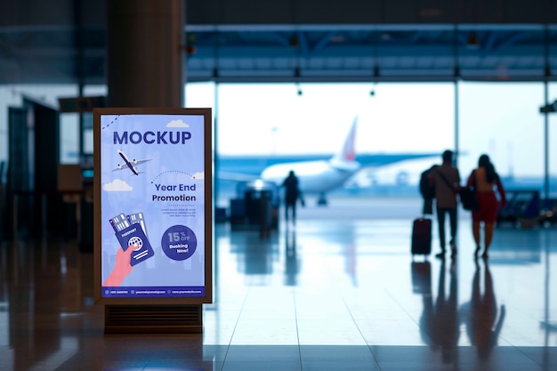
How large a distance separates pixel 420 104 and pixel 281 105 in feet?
14.5

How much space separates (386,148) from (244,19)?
3718cm

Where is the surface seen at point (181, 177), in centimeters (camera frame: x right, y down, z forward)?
(-68, -6, 566)

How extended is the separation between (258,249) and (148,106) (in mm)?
4482

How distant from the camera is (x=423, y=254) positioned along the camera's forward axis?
11453 millimetres

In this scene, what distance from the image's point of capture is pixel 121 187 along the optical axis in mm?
5645

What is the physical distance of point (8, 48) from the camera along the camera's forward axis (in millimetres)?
14727

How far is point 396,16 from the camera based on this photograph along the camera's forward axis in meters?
18.3

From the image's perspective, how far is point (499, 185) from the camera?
1132cm

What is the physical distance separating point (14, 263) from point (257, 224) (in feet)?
30.2

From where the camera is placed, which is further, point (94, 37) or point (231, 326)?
point (94, 37)

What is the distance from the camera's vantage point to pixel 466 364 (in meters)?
4.79

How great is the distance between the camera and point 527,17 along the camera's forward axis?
18547 mm

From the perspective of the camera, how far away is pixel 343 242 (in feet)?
47.9

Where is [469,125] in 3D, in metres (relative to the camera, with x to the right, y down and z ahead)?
(5.29, -1.68, 22.50)

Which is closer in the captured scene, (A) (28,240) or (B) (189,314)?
(B) (189,314)

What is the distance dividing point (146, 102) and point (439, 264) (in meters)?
4.43

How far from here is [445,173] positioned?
38.0 ft

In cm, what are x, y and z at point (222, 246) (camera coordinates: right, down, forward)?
(-94, 104, 1370)

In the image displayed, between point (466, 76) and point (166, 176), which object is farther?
point (466, 76)

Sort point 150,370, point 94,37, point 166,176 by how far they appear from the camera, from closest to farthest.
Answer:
point 150,370 < point 166,176 < point 94,37

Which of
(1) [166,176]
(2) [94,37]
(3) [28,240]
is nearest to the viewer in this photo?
(1) [166,176]

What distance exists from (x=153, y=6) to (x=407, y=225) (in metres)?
12.9
